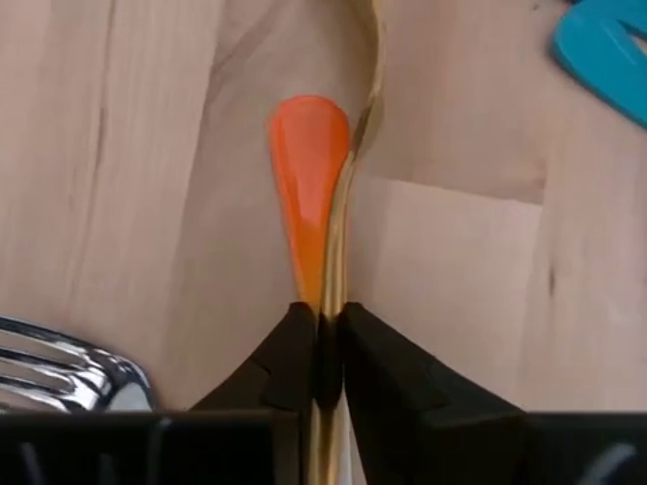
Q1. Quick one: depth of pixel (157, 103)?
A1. ~11.3 cm

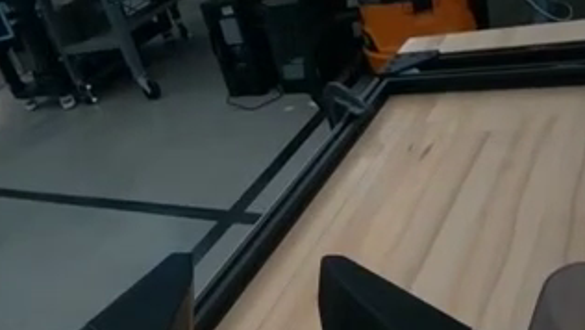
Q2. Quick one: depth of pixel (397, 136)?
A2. ~67.1 cm

